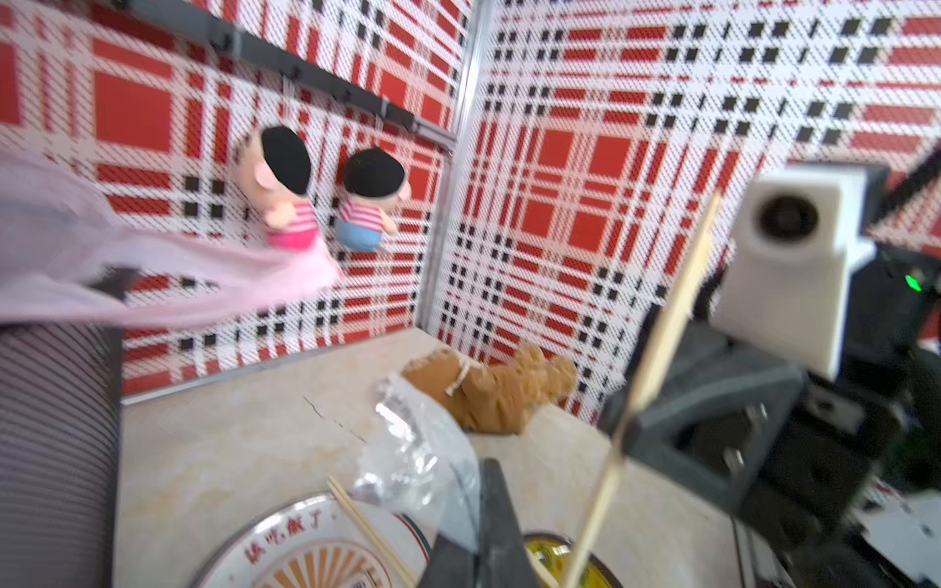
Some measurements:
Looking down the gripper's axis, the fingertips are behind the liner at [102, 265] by 0.099m.
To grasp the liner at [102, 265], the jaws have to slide left.
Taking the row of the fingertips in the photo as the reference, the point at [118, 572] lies below it.
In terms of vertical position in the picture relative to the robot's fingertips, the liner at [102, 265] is further up.
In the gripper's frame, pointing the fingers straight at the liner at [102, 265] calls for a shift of 0.197m to the left and 0.021m up.
